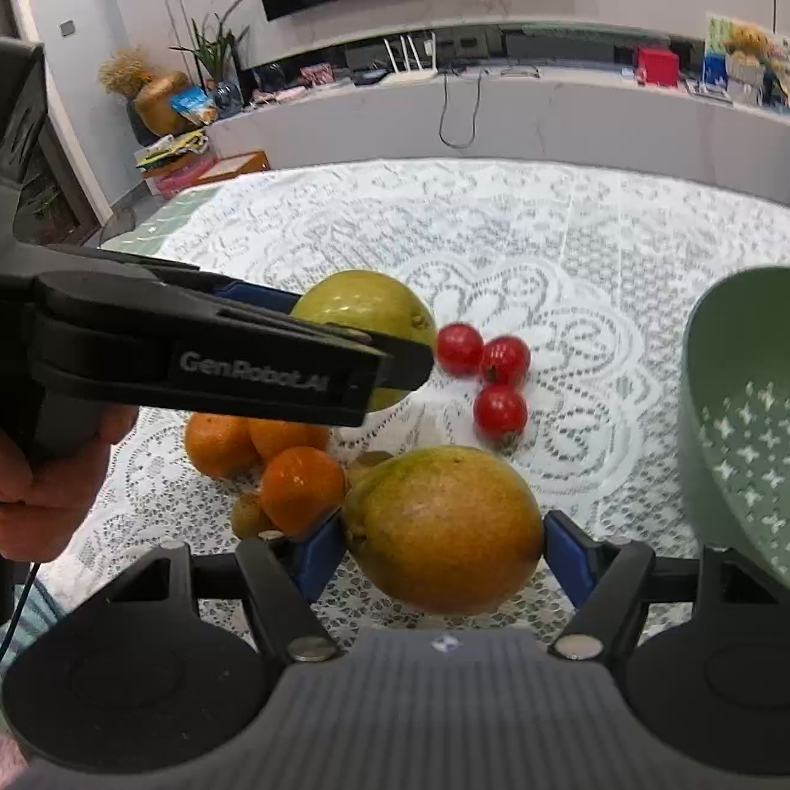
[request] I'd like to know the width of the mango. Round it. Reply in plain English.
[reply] Maybe 6 centimetres.
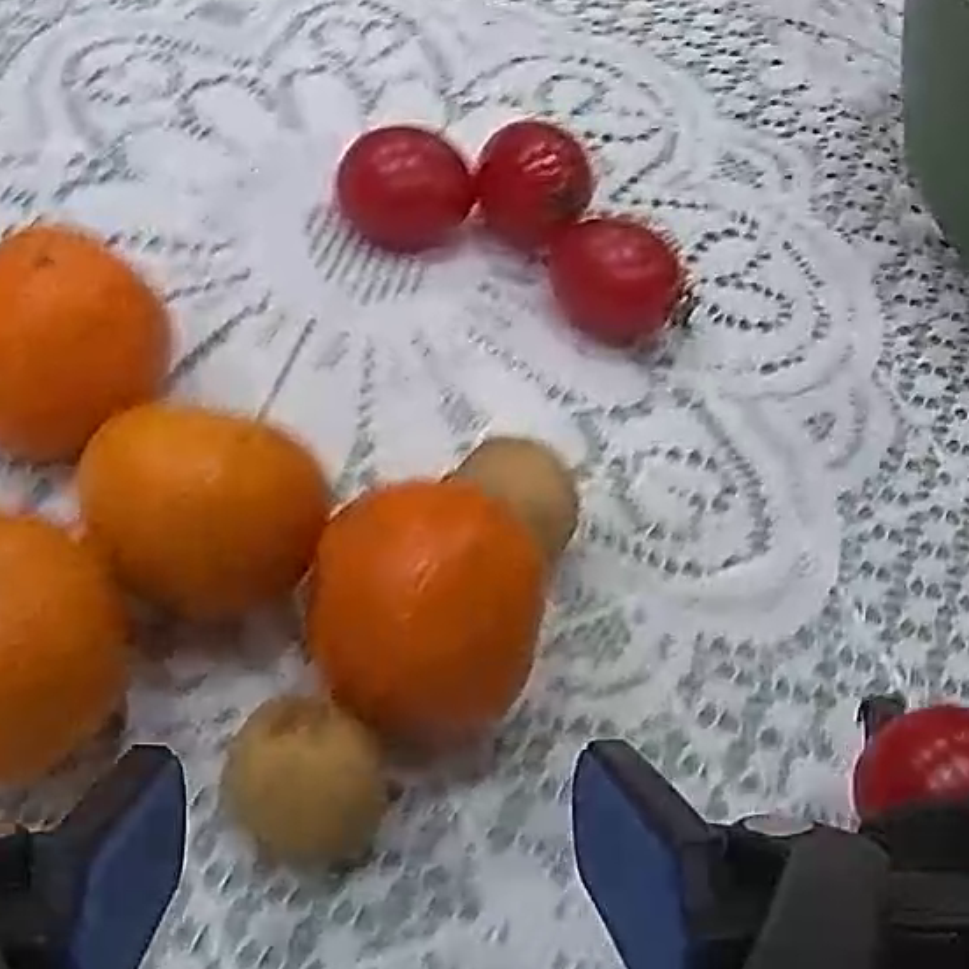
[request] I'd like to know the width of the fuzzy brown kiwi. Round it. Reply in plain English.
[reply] Maybe 3 centimetres.
